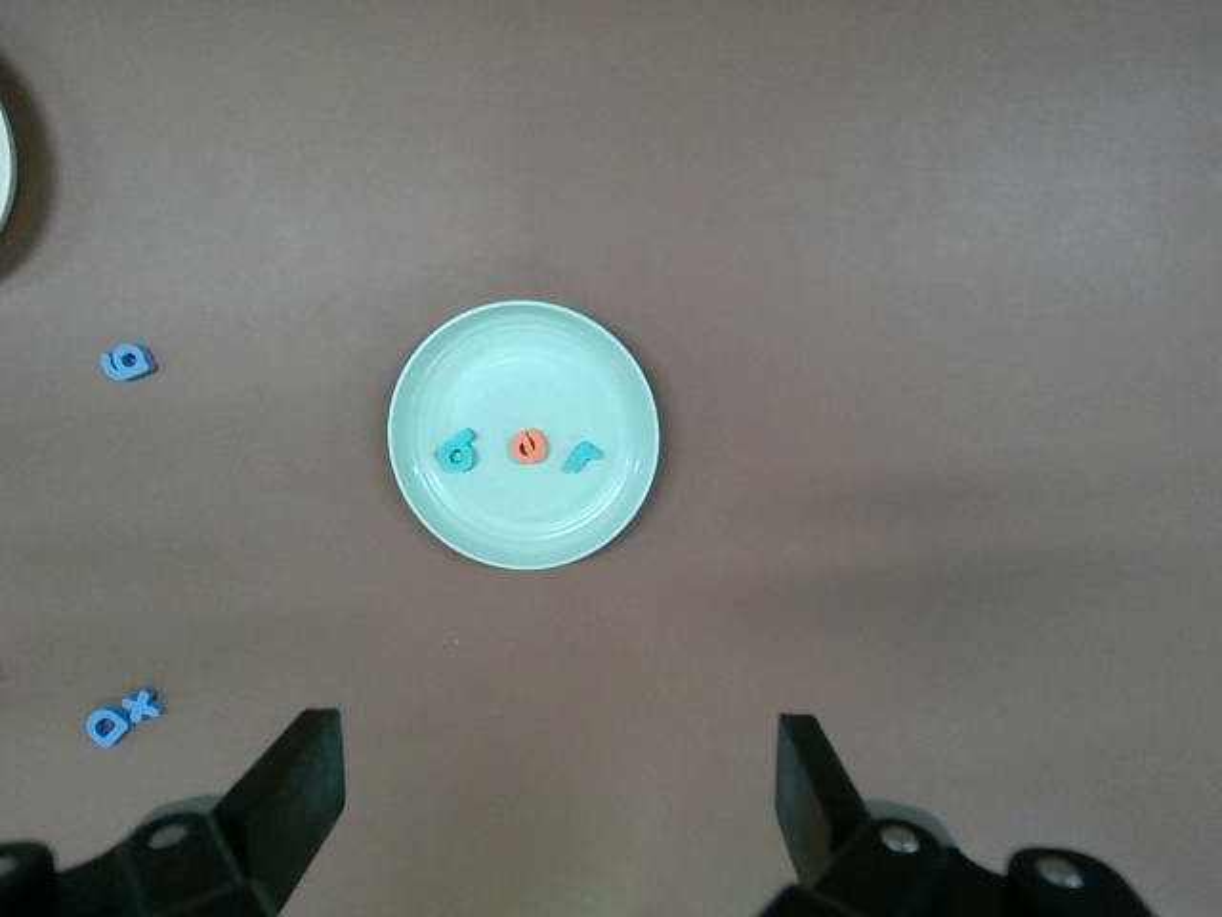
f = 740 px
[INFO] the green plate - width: 0.200 m
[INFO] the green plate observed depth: 0.573 m
